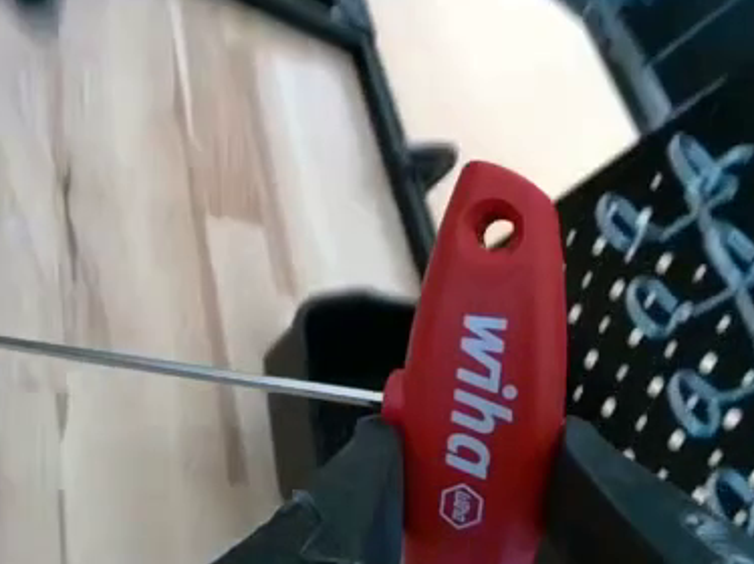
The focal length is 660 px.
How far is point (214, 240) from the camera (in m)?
0.41
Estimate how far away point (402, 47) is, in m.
0.71
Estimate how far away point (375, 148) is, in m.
0.58
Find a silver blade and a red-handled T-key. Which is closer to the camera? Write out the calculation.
Silver blade: pixel (299, 387), depth ≈ 30.0 cm
Red-handled T-key: pixel (474, 397), depth ≈ 9.5 cm
Compare the depths: 9.5 < 30.0
Closer: red-handled T-key
